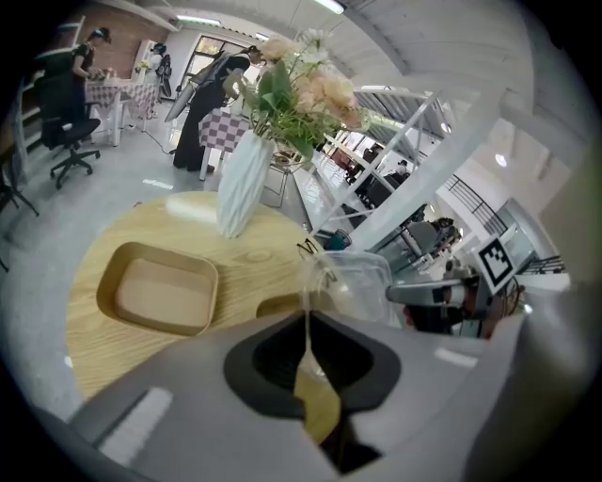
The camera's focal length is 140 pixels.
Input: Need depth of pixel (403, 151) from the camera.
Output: 122.3 centimetres.
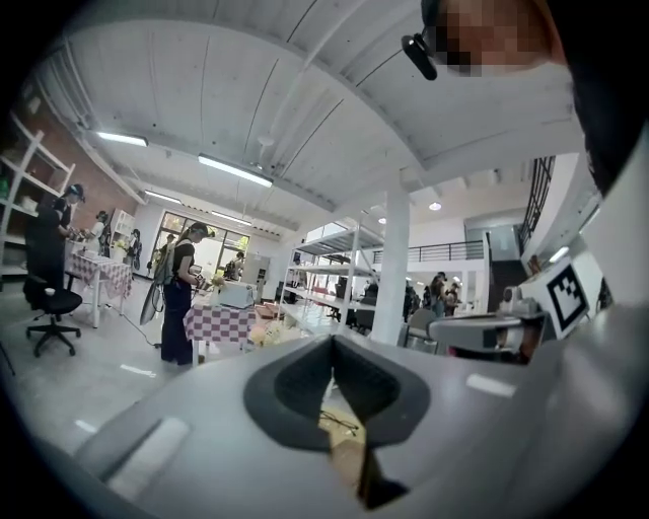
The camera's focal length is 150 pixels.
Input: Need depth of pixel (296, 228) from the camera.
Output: 449.2 centimetres.
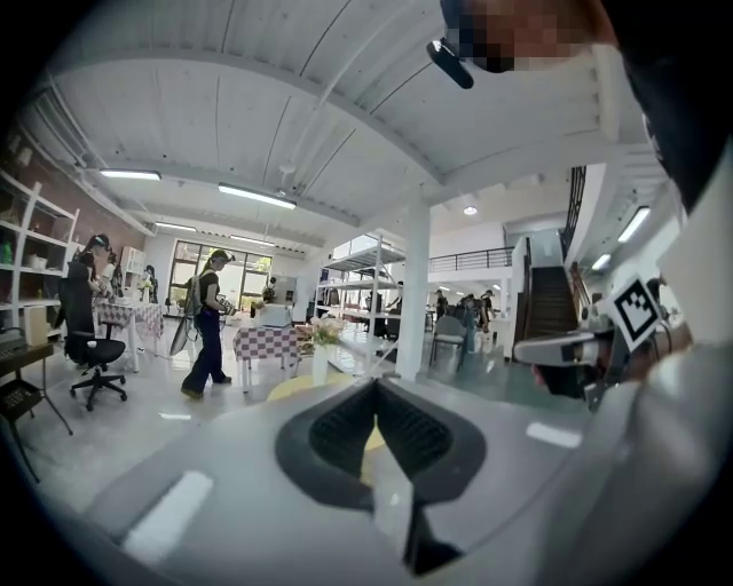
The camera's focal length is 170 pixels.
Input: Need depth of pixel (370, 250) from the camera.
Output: 220.6 centimetres.
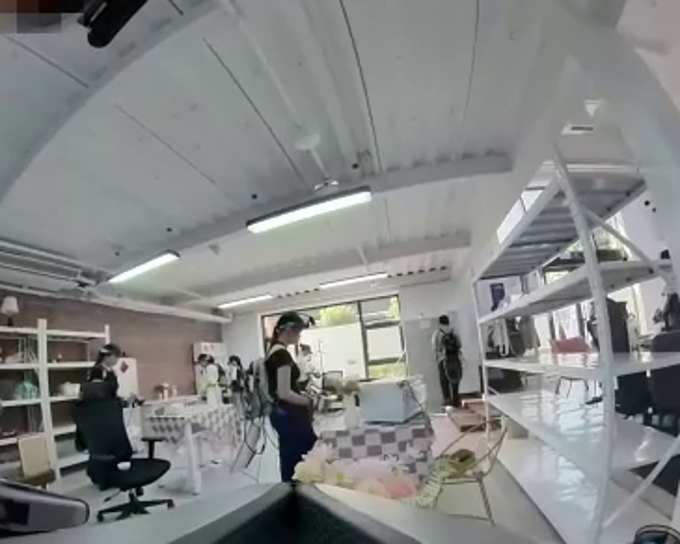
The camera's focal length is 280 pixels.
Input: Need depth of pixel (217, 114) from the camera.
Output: 179.4 centimetres.
